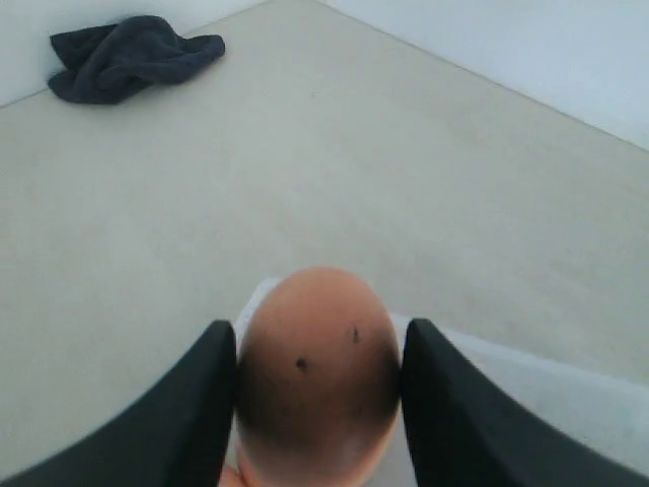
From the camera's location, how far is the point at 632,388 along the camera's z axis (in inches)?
12.06

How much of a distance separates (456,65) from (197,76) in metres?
0.306

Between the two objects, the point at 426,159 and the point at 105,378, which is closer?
the point at 105,378

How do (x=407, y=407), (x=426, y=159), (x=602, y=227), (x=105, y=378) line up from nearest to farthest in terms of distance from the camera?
(x=407, y=407) → (x=105, y=378) → (x=602, y=227) → (x=426, y=159)

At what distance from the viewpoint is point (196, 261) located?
1.324 feet

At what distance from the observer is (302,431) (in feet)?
0.240

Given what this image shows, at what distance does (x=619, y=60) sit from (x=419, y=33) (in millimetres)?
240

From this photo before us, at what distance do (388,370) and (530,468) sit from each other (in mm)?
46

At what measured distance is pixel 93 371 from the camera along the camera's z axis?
1.131 ft

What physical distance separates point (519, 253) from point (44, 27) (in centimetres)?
57.1

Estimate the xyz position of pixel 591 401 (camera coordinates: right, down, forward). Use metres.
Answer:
(0.161, 0.107, 0.303)

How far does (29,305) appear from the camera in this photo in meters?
0.388

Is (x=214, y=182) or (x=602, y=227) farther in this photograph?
(x=214, y=182)

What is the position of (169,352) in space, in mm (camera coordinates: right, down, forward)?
(-106, 90, 350)

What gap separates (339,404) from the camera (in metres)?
0.085

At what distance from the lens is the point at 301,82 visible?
1.888 ft

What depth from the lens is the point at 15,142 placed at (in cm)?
53.8

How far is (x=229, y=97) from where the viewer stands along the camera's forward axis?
56.6 cm

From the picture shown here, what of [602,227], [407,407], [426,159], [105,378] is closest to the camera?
[407,407]

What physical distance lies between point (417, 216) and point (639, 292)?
165 millimetres

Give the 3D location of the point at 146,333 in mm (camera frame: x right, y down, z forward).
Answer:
(-127, 80, 362)

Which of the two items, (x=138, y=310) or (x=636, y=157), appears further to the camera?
(x=636, y=157)

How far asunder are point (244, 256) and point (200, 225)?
5.7 centimetres
